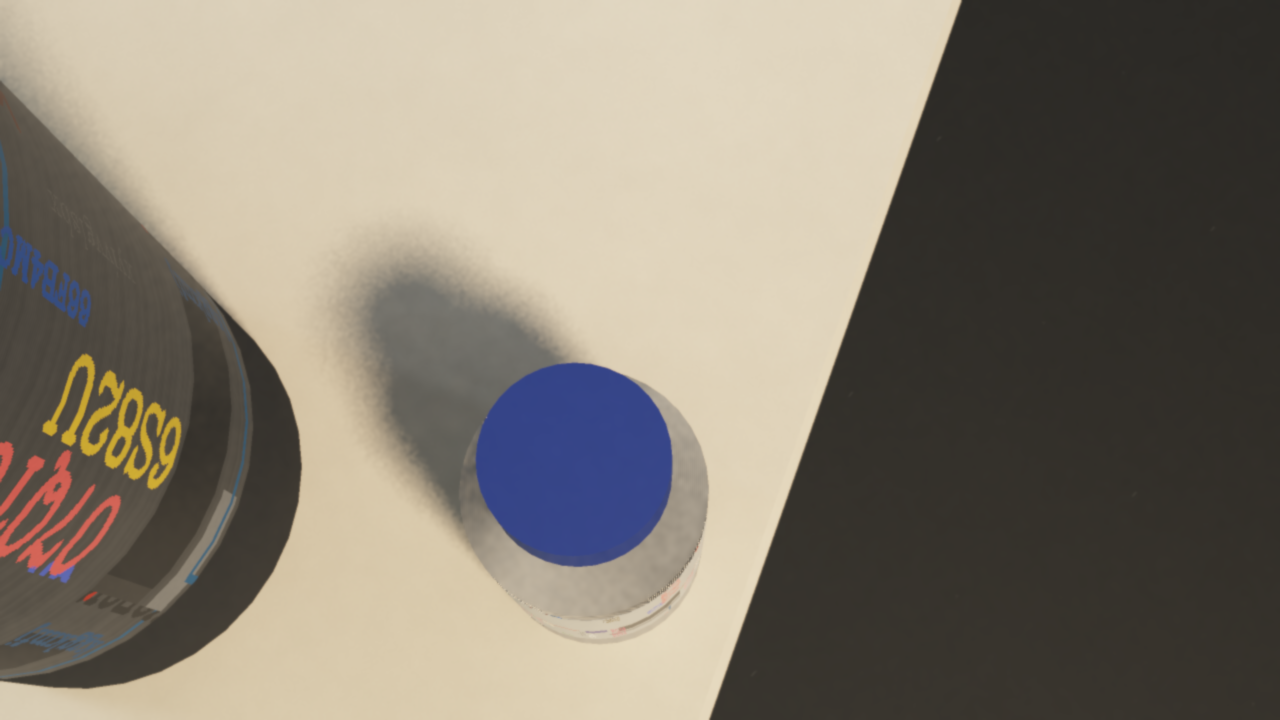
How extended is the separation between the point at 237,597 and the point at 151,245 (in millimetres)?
88

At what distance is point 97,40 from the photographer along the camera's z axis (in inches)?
13.93

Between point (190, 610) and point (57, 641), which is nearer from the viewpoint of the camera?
point (57, 641)

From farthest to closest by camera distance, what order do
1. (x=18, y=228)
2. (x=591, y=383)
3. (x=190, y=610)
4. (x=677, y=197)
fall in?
(x=677, y=197), (x=190, y=610), (x=591, y=383), (x=18, y=228)

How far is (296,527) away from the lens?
0.324 metres

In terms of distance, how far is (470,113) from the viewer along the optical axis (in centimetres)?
34.7

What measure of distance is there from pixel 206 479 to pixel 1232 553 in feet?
3.273

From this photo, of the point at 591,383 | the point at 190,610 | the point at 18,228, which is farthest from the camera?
the point at 190,610

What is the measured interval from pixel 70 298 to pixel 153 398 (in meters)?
0.036

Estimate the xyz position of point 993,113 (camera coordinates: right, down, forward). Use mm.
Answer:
(277, -193, 1208)

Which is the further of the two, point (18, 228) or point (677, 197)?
point (677, 197)

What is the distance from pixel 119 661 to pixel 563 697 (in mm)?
87

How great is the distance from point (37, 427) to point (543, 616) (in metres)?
0.103

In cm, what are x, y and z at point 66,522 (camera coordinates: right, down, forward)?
(-8.2, 2.3, 22.0)

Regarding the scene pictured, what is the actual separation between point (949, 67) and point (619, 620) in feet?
3.337

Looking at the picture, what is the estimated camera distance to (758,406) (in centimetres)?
32.9

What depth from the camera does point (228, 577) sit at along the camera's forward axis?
29.8cm

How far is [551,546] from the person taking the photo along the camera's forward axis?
0.758 feet

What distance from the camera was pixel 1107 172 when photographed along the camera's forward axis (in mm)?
1194

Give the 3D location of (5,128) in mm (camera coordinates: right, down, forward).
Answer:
(-78, -28, 189)

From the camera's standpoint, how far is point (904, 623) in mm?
1109

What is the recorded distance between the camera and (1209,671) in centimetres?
109.6
